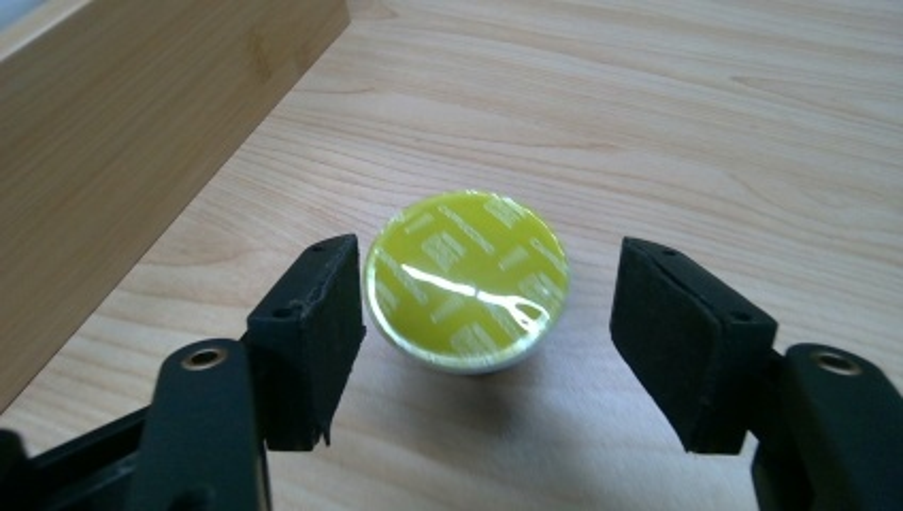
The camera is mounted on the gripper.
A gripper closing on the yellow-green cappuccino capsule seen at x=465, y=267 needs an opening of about 50 mm.
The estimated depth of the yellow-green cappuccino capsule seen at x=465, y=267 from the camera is 118 mm.
